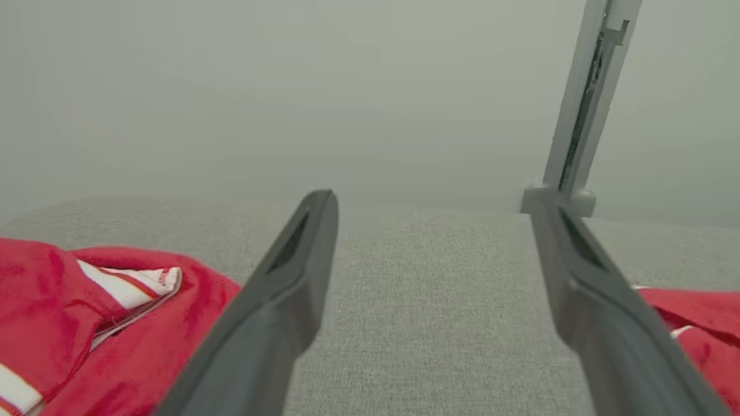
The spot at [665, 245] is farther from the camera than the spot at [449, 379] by 12.6 centimeters.
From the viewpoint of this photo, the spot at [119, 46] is 68.6 centimeters away.
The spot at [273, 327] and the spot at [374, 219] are 34.2 centimeters apart.
